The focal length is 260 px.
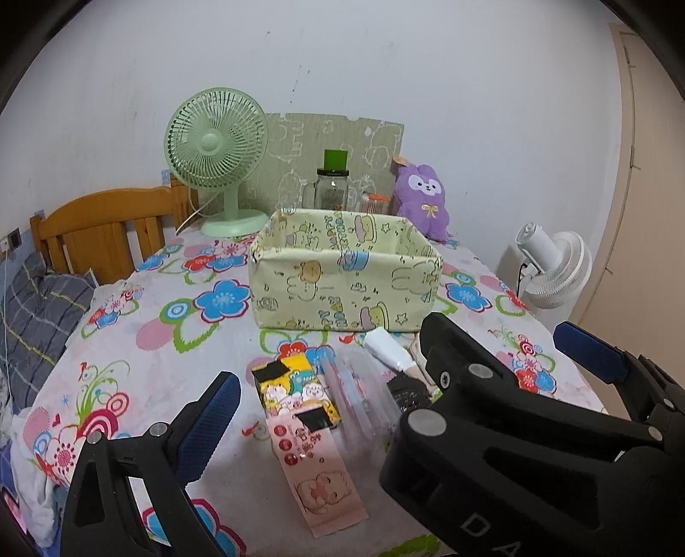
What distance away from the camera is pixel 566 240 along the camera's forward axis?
0.61m

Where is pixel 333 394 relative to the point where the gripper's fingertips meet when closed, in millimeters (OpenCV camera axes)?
(-9, 41, 70)

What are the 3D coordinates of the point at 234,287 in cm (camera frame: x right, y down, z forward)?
(-15.9, -1.8, 35.5)

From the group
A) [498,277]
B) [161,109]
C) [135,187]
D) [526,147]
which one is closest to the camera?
[161,109]

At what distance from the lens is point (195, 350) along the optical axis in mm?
247

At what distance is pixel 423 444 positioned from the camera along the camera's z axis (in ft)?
0.13

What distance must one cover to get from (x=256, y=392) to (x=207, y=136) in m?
0.44

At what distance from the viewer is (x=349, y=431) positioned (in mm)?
171

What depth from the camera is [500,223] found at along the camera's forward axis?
756mm

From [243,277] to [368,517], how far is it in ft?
1.15

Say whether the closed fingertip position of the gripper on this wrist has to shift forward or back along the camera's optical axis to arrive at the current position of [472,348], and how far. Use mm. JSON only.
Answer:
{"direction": "back", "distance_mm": 56}

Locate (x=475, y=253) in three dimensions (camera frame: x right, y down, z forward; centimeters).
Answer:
(44.4, -15.9, 81.1)

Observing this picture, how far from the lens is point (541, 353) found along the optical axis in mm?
284

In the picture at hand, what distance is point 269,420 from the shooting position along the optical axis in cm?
16.2

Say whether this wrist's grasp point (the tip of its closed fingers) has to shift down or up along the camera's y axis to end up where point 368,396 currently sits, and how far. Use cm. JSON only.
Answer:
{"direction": "down", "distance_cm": 4.0}

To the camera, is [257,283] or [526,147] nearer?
[257,283]

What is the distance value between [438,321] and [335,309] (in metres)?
0.18

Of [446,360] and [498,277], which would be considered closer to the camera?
[446,360]

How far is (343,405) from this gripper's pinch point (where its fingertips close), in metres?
0.07

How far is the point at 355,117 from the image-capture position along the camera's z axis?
56.4 cm

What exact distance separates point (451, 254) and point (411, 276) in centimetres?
34.4

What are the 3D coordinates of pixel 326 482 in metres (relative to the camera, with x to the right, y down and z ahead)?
(-0.012, 0.118, 0.141)

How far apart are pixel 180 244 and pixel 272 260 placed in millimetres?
380

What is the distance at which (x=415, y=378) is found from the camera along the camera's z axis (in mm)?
217

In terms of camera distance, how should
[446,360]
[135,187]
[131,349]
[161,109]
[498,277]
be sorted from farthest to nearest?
[498,277] → [135,187] → [161,109] → [131,349] → [446,360]

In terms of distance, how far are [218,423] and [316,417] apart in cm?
9.6
